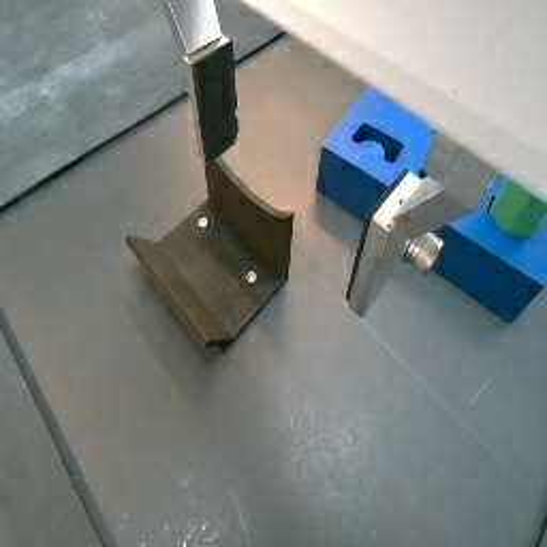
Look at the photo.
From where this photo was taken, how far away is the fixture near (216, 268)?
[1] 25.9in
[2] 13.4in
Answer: 2
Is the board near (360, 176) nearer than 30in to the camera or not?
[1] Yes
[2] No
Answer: 1
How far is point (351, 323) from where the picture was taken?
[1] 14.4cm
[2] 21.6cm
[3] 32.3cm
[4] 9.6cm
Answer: 3
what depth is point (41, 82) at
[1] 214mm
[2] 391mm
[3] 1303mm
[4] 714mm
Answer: 2
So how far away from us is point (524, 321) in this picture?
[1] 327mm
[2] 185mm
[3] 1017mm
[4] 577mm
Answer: 1
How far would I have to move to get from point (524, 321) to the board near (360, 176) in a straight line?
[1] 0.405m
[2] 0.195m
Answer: 2
